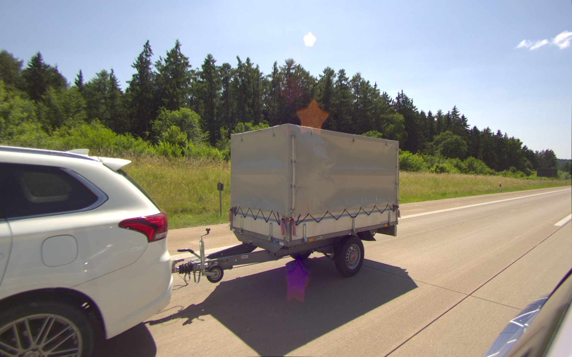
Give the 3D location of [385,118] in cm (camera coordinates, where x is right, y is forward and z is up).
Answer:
(2781, 7920, 1467)

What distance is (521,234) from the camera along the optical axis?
24.5 feet

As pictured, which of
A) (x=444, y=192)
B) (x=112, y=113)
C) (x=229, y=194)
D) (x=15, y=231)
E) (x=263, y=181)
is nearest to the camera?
(x=15, y=231)

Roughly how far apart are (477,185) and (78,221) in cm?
4075

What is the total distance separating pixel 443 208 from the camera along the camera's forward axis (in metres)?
13.3

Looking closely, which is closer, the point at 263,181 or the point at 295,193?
the point at 295,193

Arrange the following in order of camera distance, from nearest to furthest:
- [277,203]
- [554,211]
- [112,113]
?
[277,203] < [554,211] < [112,113]

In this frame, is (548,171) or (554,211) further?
(548,171)

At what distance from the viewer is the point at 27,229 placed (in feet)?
6.12

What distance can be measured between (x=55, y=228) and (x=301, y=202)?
9.14 feet

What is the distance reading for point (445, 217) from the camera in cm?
1045

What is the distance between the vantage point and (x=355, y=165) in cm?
439

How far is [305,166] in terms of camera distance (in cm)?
403

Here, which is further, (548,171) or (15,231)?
(548,171)

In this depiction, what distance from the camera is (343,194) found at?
4178mm

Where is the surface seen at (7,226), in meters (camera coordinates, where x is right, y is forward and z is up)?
(-1.72, 1.85, -0.31)

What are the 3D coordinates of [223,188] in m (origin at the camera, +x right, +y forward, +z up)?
(-0.59, 2.98, -0.13)

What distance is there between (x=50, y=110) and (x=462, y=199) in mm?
44268

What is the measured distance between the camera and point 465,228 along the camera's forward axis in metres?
8.29

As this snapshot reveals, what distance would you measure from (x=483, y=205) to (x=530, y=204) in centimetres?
298

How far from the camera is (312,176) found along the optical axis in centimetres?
390

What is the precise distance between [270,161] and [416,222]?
6.68m

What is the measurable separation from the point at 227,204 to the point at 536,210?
49.4 feet
